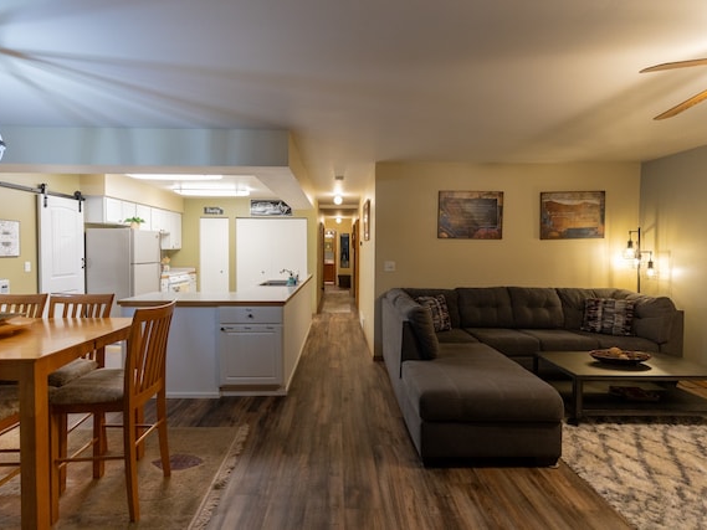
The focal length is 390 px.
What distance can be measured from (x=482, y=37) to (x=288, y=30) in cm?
95

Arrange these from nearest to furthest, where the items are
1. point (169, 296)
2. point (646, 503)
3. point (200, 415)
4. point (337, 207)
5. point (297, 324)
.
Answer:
point (646, 503) → point (200, 415) → point (169, 296) → point (297, 324) → point (337, 207)

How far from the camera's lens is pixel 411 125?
10.8ft

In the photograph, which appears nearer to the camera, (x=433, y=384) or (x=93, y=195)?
(x=433, y=384)

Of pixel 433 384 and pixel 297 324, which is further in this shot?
pixel 297 324

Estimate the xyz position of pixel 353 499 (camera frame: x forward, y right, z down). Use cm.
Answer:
(205, 0, 122)

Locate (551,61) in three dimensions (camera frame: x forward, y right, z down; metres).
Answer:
(2.21, 1.08, -1.12)

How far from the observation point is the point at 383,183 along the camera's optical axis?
470 centimetres

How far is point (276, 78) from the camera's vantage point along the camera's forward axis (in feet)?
7.84

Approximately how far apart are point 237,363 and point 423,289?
2.17 meters

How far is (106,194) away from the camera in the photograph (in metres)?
5.17

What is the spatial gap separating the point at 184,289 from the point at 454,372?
549 cm

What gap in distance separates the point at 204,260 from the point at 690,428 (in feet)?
23.8

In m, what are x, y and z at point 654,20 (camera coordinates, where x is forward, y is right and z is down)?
(1.83, 1.36, -1.11)

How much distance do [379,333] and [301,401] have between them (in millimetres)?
1589

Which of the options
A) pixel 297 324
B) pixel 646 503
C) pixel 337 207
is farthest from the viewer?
pixel 337 207

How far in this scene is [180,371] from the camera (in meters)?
3.41

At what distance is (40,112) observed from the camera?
9.50 feet

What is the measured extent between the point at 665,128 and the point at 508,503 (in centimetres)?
335

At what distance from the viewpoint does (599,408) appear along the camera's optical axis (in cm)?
298

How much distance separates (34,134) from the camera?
3248mm

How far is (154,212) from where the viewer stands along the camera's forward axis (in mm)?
6423

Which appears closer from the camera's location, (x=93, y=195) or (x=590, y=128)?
(x=590, y=128)
